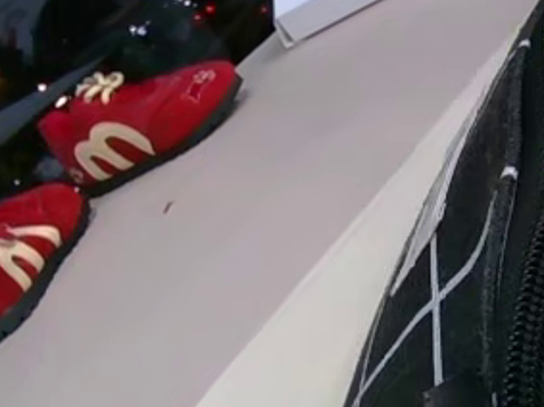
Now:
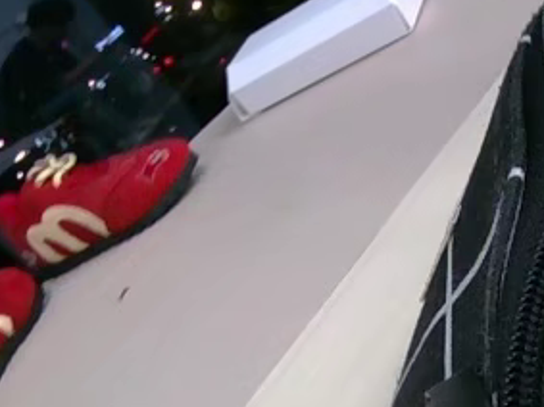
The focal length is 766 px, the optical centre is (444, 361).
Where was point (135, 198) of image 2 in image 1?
[181, 118]
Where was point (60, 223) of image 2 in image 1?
[107, 140]
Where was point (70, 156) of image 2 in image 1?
[117, 75]
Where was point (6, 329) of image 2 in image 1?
[54, 239]
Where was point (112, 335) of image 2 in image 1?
[159, 240]
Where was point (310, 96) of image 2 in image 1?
[356, 22]
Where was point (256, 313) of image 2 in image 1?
[306, 209]
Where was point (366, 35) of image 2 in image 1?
out of view
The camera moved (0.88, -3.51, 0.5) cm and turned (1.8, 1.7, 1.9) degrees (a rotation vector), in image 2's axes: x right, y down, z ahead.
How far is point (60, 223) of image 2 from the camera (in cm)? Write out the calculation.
Match in image 1: (107, 140)
Lens distortion: small
With the camera's turn undone = (107, 140) rotated by (-1.8, -1.7, -1.9) degrees = (76, 175)
Shift in y = 175 - 223 = -48 px
Pixels from centre = 175 - 361 = -186 px
Depth = (focal length * move down - pixels from centre * move ahead) / shift = (766 * (-3.51) - (-186) * 0.5) / (-48) = (-2688.66 - (-93)) / (-48) = -2595.66 / (-48) = 54.1 cm
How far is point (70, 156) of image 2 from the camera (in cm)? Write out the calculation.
Match in image 1: (117, 75)
Lens distortion: small
With the camera's turn undone = (117, 75) rotated by (-1.8, -1.7, -1.9) degrees = (85, 110)
Shift in y = 110 - 156 = -46 px
Pixels from centre = 110 - 361 = -251 px
Depth = (focal length * move down - pixels from centre * move ahead) / shift = (766 * (-3.51) - (-251) * 0.5) / (-46) = (-2688.66 - (-125.5)) / (-46) = -2563.16 / (-46) = 55.7 cm
